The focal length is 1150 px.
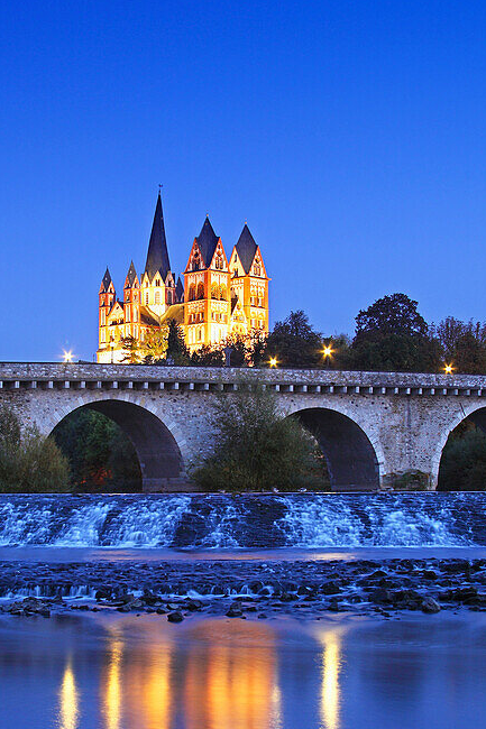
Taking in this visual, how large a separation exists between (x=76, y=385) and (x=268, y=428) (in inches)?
259

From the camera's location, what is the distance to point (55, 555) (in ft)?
71.2

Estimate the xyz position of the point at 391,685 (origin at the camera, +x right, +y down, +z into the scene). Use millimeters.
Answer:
(1289, 2795, 9940)

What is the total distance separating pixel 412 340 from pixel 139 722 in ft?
210

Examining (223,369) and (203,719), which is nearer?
(203,719)

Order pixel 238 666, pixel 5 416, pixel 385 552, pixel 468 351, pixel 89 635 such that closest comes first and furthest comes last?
pixel 238 666 → pixel 89 635 → pixel 385 552 → pixel 5 416 → pixel 468 351

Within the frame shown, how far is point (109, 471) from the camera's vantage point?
59.3 m

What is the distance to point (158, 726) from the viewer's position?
27.2 feet

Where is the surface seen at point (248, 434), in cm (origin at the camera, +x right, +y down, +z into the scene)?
(18, 228, 3729)

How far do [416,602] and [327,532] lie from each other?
10439 mm

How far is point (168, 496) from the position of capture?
28238 mm

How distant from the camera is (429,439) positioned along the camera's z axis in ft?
149

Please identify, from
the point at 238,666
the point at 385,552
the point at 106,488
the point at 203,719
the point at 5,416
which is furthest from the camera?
the point at 106,488

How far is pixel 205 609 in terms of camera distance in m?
14.7

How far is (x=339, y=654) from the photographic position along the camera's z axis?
11.6 metres

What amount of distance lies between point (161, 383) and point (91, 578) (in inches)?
880

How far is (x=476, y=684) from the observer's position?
10062mm

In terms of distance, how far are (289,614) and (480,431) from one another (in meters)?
38.4

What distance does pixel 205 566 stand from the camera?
64.9 feet

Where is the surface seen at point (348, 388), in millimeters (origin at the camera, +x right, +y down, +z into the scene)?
(3967, 923, 43670)

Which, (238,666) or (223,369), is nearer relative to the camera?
(238,666)

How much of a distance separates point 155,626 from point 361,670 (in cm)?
338

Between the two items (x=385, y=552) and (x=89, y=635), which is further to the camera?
(x=385, y=552)
